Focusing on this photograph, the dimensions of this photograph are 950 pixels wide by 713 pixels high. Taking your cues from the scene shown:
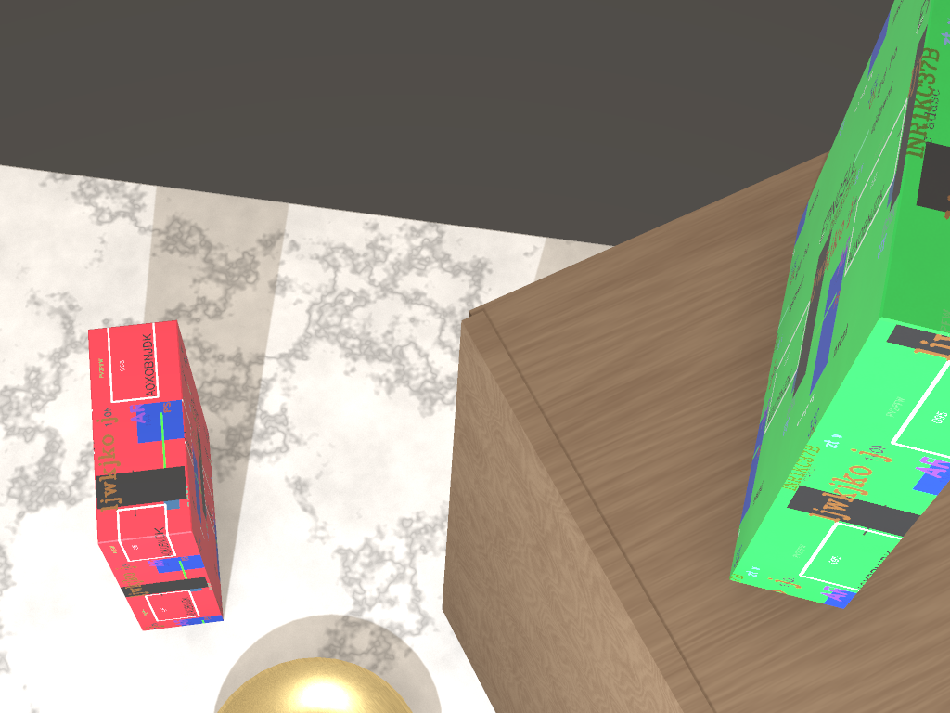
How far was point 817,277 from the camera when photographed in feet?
2.388

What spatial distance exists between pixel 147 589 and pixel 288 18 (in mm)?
1392

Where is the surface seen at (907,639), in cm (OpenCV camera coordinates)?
(20.3, 13.3, 77.5)

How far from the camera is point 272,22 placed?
240.6 cm

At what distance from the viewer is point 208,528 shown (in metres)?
1.231

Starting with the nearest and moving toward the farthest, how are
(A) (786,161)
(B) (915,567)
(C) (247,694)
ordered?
(B) (915,567) < (C) (247,694) < (A) (786,161)

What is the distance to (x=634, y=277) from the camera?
2.797 feet

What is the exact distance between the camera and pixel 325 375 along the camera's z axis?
4.506ft

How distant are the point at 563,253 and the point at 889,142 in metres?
0.825

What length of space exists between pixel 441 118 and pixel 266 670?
125.7 centimetres

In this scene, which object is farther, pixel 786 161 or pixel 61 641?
pixel 786 161

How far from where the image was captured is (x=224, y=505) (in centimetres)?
132.1

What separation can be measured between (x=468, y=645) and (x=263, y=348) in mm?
313

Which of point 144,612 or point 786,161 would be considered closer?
point 144,612

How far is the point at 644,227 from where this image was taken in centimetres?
228.2

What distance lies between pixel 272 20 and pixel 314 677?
1.385 metres

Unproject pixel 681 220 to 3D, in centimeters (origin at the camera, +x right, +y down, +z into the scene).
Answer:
(10.8, -7.1, 86.8)

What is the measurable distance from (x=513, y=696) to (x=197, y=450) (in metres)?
0.290

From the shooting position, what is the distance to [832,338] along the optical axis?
24.90 inches

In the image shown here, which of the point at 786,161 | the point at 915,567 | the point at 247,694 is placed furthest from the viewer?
the point at 786,161

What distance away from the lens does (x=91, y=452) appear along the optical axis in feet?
4.384

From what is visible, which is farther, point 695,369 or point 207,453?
point 207,453

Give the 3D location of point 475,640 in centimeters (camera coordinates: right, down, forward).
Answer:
(0.0, 20.7, 120.6)
